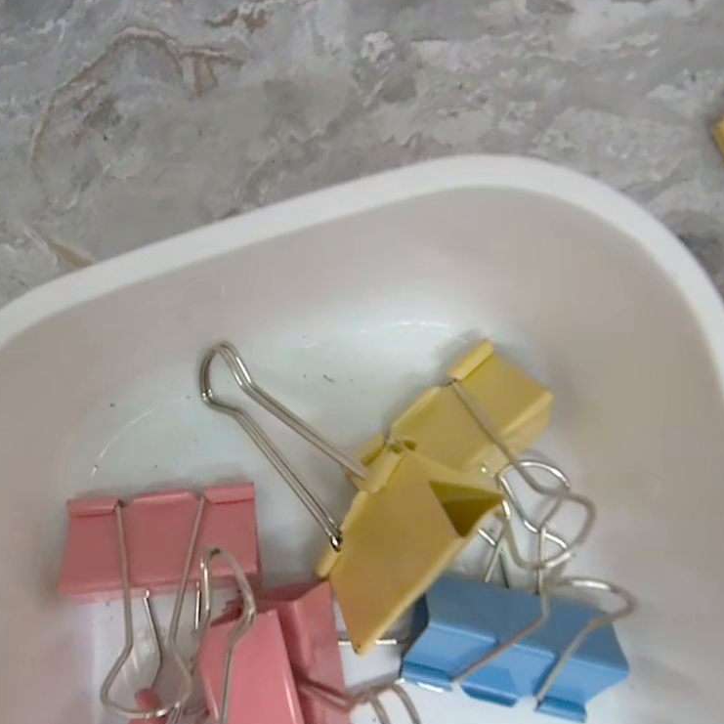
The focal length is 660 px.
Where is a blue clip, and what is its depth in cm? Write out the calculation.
Location: (469, 616)
Edge pixels: (415, 624), (627, 673)
Apparent span = √((627 − 415)² + (673 − 624)²) = 218 px
Real span ≈ 5.6 cm
Distance = focal length × real span ÷ apparent span = 660 × 5.6 ÷ 218 = 17.0 cm
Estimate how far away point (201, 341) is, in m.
0.170
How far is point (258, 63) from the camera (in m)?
0.182
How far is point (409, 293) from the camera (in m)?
0.173
